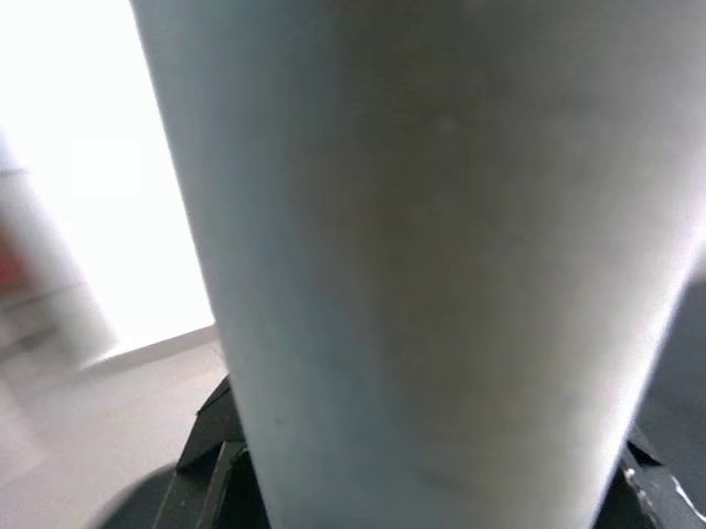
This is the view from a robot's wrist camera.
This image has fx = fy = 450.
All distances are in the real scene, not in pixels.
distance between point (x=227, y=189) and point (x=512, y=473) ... 5 cm
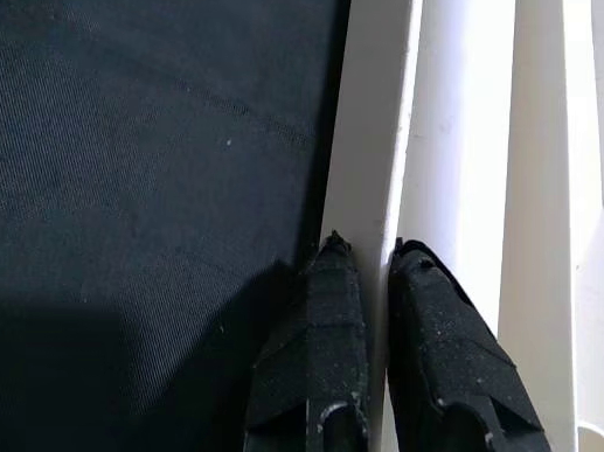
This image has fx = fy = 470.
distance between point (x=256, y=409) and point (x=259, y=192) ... 6 cm
